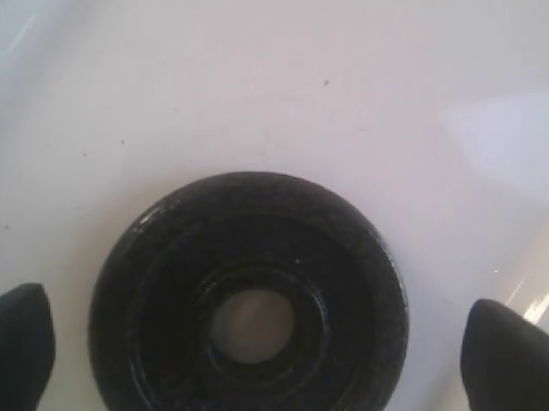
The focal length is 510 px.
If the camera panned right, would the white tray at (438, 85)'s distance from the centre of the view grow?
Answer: No
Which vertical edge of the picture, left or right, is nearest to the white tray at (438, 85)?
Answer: Right
